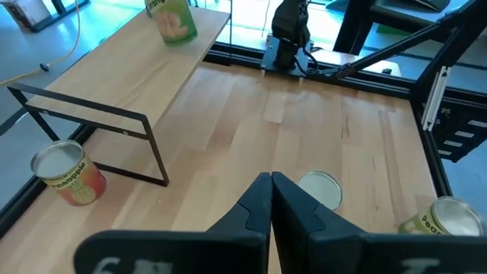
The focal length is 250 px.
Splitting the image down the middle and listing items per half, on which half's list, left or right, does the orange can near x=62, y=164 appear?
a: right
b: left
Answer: b: left
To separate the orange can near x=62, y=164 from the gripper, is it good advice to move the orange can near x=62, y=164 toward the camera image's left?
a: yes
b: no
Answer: a: yes
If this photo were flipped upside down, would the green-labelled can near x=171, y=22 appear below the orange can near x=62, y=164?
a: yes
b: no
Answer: a: yes
